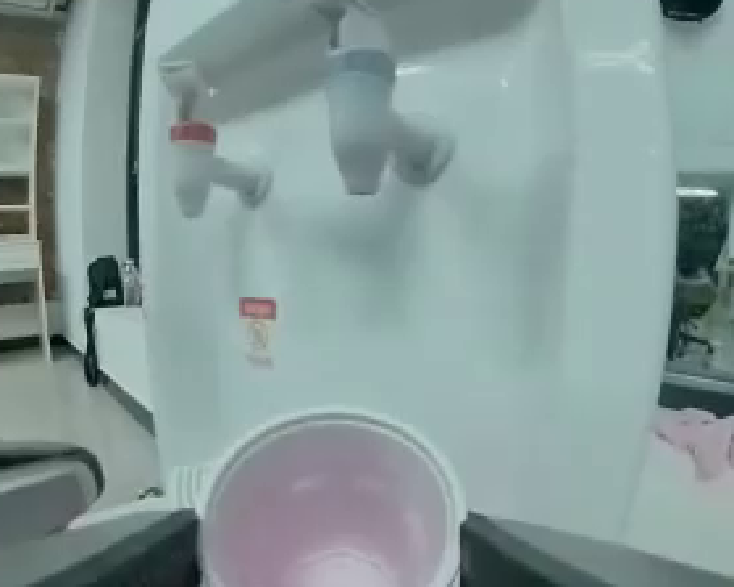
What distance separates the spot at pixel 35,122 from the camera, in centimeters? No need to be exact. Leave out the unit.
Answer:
209
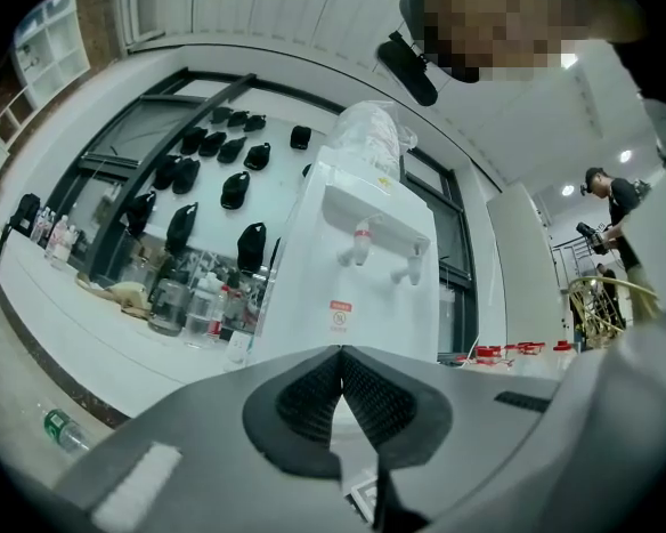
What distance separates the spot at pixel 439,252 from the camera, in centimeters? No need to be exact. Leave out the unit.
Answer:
127
